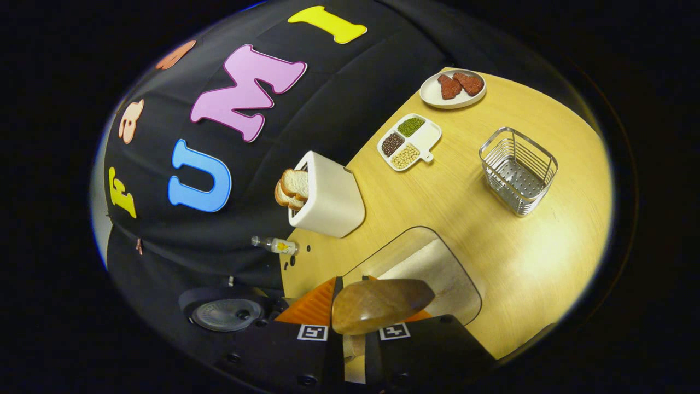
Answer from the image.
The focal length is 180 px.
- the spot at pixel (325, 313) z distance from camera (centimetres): 8.1
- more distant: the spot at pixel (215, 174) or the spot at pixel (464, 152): spot at pixel (215, 174)
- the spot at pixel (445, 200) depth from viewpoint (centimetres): 29.7
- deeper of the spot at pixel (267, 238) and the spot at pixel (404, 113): spot at pixel (267, 238)
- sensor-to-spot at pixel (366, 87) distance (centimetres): 50.8
